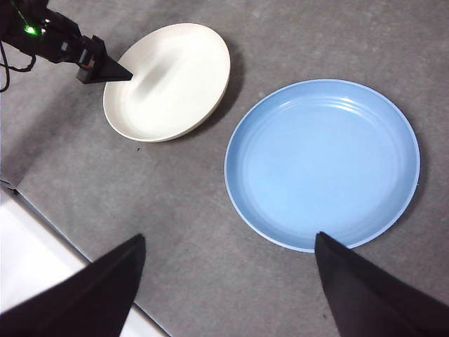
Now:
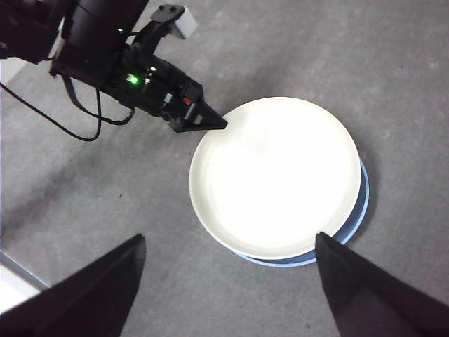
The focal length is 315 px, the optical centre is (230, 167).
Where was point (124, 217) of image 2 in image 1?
[140, 172]
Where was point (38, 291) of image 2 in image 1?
[54, 239]
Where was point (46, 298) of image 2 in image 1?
on the gripper
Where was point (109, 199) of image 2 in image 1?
[126, 151]
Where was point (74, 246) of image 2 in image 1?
[90, 197]
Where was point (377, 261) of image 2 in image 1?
[415, 257]
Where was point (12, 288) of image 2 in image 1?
[29, 232]
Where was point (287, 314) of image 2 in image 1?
[304, 300]
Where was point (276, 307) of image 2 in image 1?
[292, 291]
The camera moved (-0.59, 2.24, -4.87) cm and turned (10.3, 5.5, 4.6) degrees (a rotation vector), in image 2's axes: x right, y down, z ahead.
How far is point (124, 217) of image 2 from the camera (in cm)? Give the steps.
Match in image 1: (140, 172)
Lens distortion: small
Without the rotation = (140, 172) rotated by (-10.3, -5.5, -4.6) degrees = (107, 240)
Shift in y = 240 - 217 = 23 px
Pixels from centre = 240 - 167 = 73 px
Depth = (focal length * move down - pixels from centre * move ahead) / shift = (315 * 2.24 - 73 * (-4.87)) / 23 = (705.6 - (-355.51)) / 23 = 1061.11 / 23 = 46.1 cm
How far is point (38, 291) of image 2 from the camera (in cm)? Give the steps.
Match in image 1: (54, 239)
Lens distortion: small
Without the rotation = (54, 239) rotated by (-10.3, -5.5, -4.6) degrees = (8, 326)
Shift in y = 326 - 291 = 35 px
Pixels from centre = 326 - 167 = 159 px
Depth = (focal length * move down - pixels from centre * move ahead) / shift = (315 * 2.24 - 159 * (-4.87)) / 35 = (705.6 - (-774.33)) / 35 = 1479.93 / 35 = 42.3 cm
